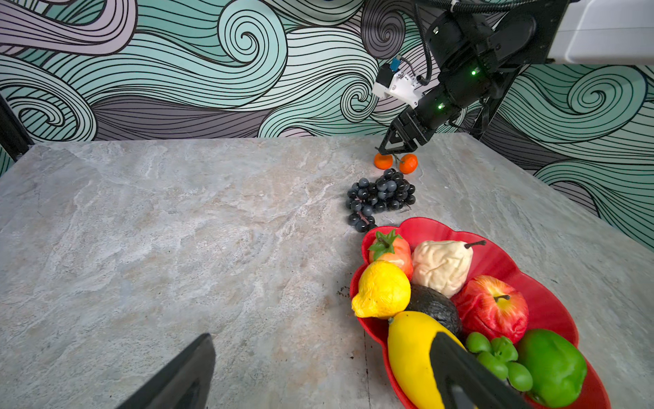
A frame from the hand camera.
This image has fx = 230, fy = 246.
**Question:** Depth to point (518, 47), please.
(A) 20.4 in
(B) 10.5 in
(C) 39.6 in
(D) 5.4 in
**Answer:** (B)

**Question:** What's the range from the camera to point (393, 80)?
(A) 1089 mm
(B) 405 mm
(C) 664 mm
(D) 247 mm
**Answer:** (B)

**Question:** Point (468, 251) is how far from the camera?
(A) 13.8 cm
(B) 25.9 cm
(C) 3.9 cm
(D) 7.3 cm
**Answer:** (B)

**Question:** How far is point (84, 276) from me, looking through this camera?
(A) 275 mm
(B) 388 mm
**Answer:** (A)

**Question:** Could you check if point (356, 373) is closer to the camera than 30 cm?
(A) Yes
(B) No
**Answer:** (A)

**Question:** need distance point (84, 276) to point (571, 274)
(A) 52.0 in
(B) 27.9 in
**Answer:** (B)

